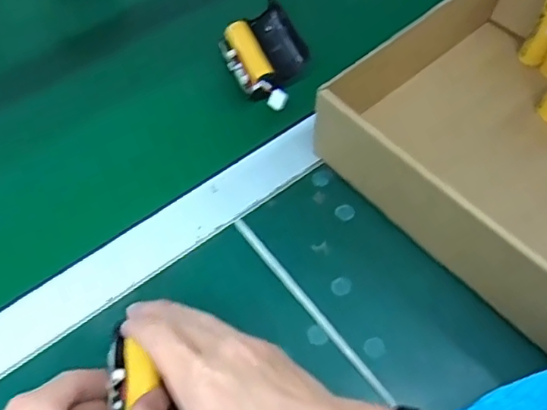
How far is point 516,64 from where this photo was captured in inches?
20.46

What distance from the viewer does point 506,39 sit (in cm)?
52.3

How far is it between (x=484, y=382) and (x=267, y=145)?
22.5cm

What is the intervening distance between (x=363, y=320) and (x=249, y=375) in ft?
0.438

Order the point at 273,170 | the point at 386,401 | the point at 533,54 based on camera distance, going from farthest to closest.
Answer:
the point at 533,54 > the point at 273,170 > the point at 386,401

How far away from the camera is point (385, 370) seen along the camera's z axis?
1.238ft

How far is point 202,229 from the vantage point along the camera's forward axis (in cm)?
42.6

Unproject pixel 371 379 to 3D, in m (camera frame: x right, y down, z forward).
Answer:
(0.062, 0.112, 0.375)

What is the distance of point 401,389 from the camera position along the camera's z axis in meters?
0.370

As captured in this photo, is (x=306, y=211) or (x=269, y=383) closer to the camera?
(x=269, y=383)

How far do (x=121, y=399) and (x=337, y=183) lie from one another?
223 mm

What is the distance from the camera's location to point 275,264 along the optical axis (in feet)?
1.358

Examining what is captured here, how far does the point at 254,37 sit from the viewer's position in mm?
497

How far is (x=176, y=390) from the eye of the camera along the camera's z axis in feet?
0.942

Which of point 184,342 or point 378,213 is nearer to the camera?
point 184,342

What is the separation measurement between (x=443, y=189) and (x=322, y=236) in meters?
0.103

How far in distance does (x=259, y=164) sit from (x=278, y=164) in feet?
0.050

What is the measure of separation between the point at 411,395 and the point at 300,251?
0.393ft

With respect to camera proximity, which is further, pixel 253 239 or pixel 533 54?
pixel 533 54

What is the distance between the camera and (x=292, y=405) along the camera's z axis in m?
0.279

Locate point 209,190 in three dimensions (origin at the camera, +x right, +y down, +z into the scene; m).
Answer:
(-0.051, -0.011, 0.437)

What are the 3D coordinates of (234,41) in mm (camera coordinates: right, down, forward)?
(-36, -149, 501)

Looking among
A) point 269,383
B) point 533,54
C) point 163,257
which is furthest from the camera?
point 533,54
